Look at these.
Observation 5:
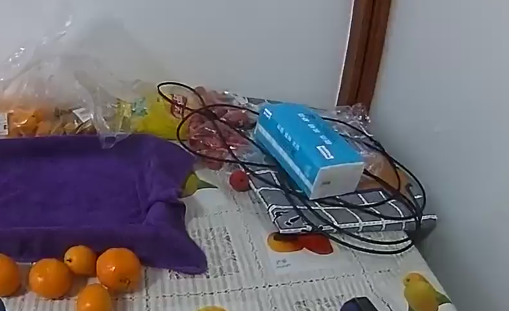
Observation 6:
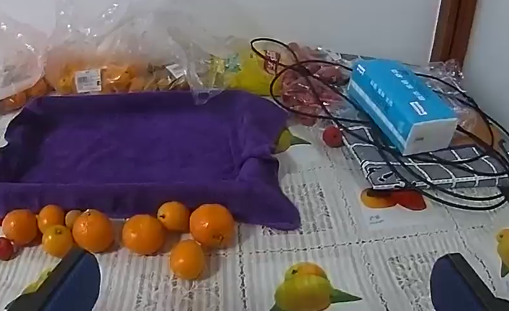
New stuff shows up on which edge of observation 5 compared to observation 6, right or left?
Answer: right
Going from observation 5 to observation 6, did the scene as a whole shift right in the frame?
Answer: yes
